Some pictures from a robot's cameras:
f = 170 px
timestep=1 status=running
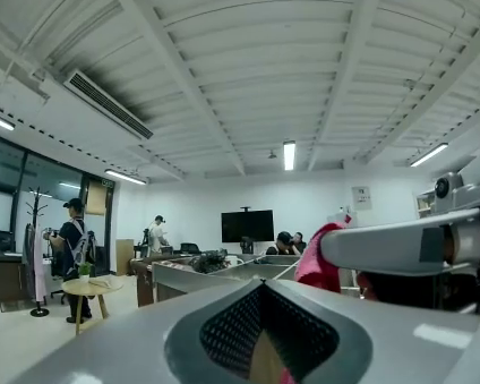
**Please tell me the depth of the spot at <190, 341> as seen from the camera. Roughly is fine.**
Around 2 inches.

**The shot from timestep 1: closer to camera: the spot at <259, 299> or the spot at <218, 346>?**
The spot at <218, 346>.

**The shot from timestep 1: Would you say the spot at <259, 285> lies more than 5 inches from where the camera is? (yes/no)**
No.

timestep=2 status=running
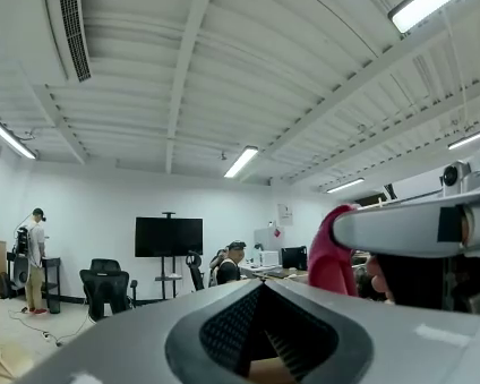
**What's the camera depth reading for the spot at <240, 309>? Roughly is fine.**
Around 3 inches.

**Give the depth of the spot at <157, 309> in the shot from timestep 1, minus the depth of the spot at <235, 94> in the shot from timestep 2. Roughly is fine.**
-80 inches.

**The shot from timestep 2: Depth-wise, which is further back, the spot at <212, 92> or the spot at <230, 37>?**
The spot at <212, 92>.

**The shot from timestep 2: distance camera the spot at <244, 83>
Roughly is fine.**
Around 76 inches.

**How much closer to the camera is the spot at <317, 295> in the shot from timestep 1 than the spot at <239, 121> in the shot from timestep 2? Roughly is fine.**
98 inches.

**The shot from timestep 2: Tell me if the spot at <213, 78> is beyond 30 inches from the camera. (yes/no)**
Yes.

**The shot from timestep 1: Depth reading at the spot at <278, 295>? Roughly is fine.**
Around 3 inches.

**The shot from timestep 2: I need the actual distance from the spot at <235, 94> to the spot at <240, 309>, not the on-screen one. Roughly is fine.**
Around 95 inches.

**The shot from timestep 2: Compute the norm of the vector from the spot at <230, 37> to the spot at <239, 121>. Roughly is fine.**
Around 50 inches.

